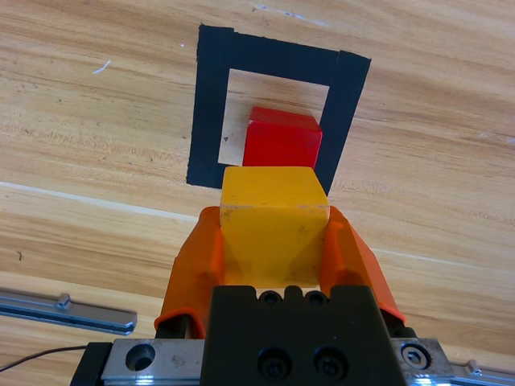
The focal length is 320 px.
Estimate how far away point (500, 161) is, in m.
0.210
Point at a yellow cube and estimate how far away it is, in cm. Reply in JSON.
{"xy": [274, 221], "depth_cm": 12.4}
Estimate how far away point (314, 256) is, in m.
0.132
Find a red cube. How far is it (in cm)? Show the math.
Location: (281, 144)
Endpoints: (245, 135), (319, 147)
Span in pixels = √((319 - 245)² + (147 - 135)²) = 75 px
Physical span ≈ 4.0 cm
Depth = focal length × physical span / span in pixels = 320 × 4.0 / 75 = 17.1 cm
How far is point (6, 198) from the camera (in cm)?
24.1
